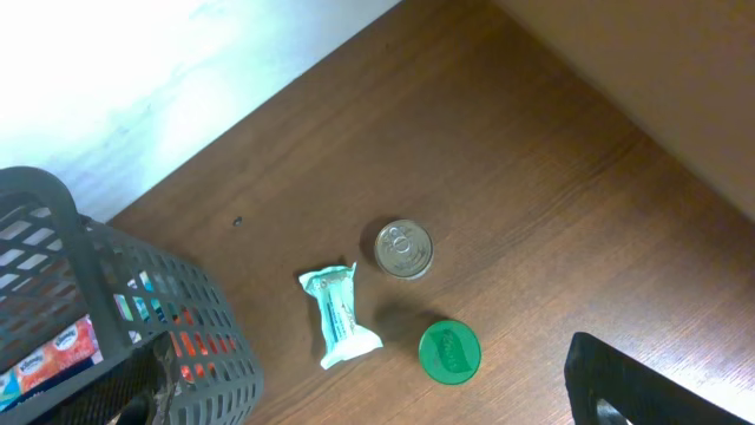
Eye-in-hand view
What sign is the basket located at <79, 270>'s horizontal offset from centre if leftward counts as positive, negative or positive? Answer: positive
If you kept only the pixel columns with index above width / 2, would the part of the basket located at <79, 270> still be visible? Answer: no
